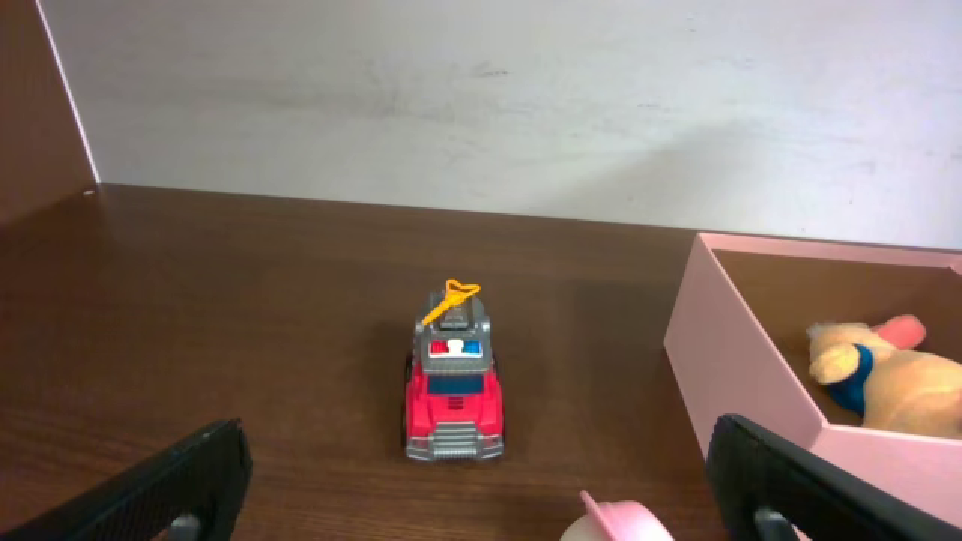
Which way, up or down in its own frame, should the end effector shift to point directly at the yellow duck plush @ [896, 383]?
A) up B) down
B)
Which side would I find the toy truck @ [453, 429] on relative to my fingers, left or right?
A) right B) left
B)
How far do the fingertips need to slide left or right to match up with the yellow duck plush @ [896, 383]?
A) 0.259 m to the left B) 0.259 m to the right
B)
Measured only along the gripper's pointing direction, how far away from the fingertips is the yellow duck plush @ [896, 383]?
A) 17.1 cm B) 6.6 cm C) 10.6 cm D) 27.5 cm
A)
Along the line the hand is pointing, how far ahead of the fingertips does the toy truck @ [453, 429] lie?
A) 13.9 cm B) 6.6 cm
A)
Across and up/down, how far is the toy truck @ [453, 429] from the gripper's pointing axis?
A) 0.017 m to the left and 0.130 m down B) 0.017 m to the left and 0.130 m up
A)
